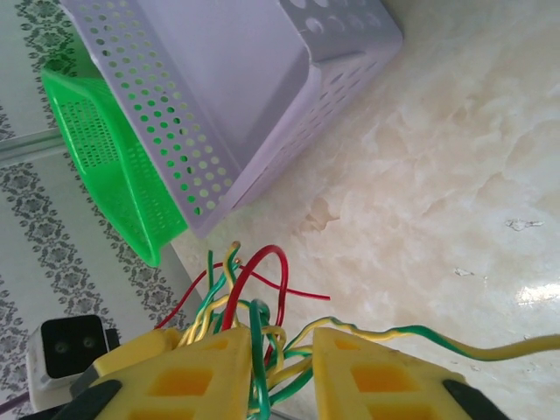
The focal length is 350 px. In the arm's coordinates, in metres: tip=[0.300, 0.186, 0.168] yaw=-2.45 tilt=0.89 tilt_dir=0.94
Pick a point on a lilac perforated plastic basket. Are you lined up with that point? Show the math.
Lilac perforated plastic basket: at (224, 87)
Where the gripper would land if it went straight down: (517, 164)
Gap right in the image: about -0.267 m
Gap up in the image: about -0.021 m (measured parallel to the ground, though from here the point appears above the landing spot)
Image right, in the arm's axes = (cos(yaw), sin(yaw)) = (cos(-2.45), sin(-2.45)) = (-0.770, -0.638)
Image up, in the arm's axes = (-sin(yaw), cos(yaw)) = (0.638, -0.770)
Move = gap right * image right + gap up * image up = -0.267 * (-0.770, -0.638) + (-0.021) * (0.638, -0.770) = (0.192, 0.187) m
Goal = tip + move = (0.300, 0.186) + (0.192, 0.187) = (0.492, 0.373) m
Length of the move = sqrt(0.192^2 + 0.187^2) = 0.268 m
Lined up (within 0.02 m)? 0.268 >= 0.02, so no
